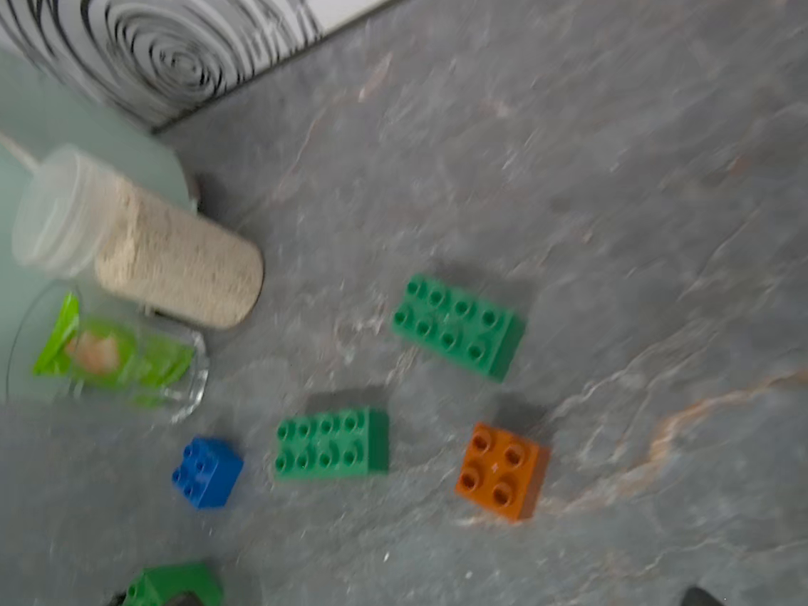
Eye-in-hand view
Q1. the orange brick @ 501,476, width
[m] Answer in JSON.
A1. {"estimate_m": 0.035}

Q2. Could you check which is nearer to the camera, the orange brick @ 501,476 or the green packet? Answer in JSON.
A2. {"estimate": "orange brick"}

